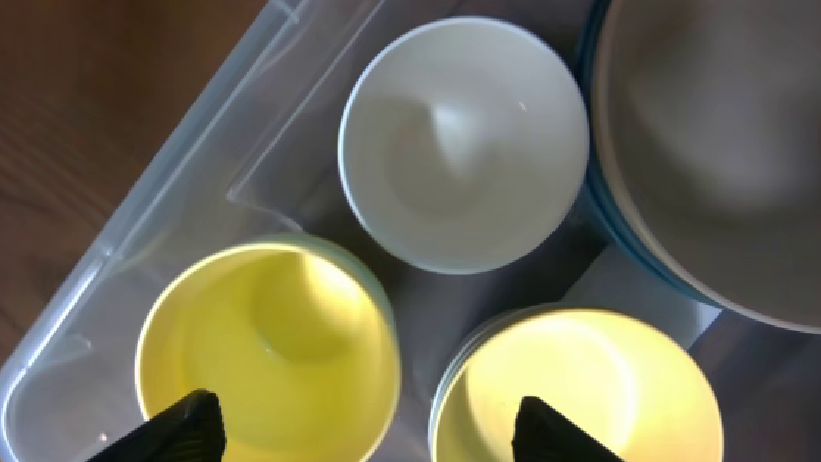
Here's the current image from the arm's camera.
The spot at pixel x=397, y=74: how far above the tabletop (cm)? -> Approx. 11.2 cm
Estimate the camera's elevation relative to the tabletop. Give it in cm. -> Approx. 26.2 cm
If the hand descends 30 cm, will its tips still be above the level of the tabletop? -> No
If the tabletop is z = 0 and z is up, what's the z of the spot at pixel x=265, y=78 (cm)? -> Approx. 0.0 cm
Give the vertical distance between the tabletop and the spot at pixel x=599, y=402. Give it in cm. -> Approx. 2.6 cm
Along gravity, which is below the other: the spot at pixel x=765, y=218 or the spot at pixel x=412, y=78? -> The spot at pixel x=765, y=218
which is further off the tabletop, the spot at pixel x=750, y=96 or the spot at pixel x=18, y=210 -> The spot at pixel x=750, y=96
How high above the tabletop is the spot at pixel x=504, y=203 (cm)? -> Approx. 10.2 cm
